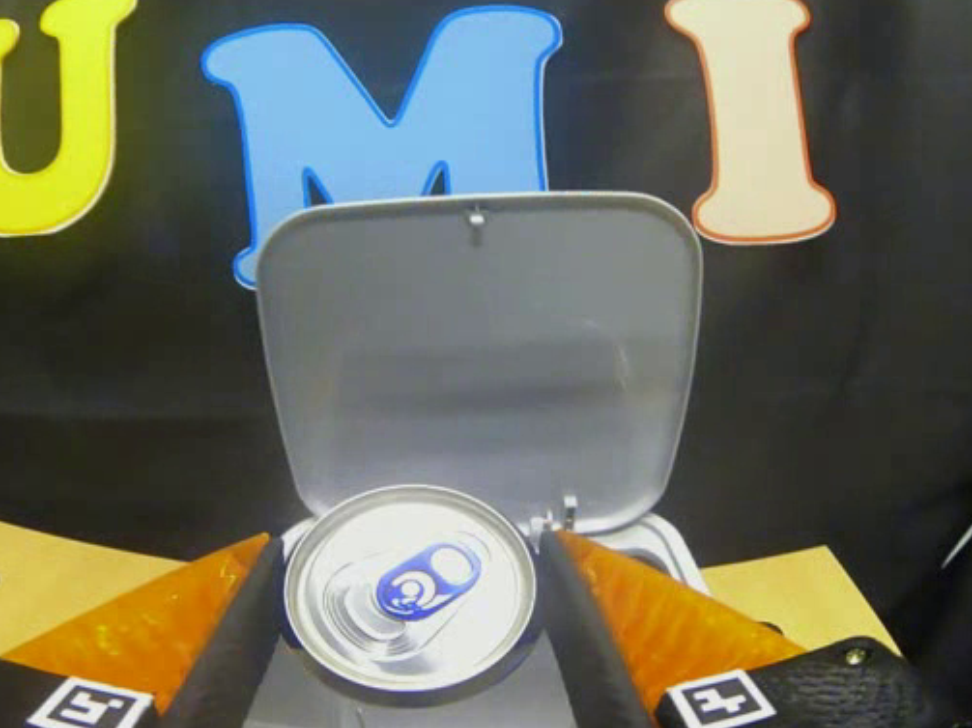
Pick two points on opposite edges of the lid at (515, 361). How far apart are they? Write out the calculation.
Physical size ≈ 19.5 cm
Edge pixels: (267, 361), (692, 361)
Apparent size = 692 - 267 = 425 px
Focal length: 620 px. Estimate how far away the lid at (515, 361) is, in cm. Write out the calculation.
Distance from the camera = focal length * physical size / apparent size = 620 * 19.5 / 425 = 28.4 cm
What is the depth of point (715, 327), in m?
0.549
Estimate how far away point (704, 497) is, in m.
0.576
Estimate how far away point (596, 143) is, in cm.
52.7
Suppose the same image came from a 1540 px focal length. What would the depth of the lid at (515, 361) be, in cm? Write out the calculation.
Distance from the camera = focal length * physical size / apparent size = 1540 * 19.5 / 425 = 70.7 cm
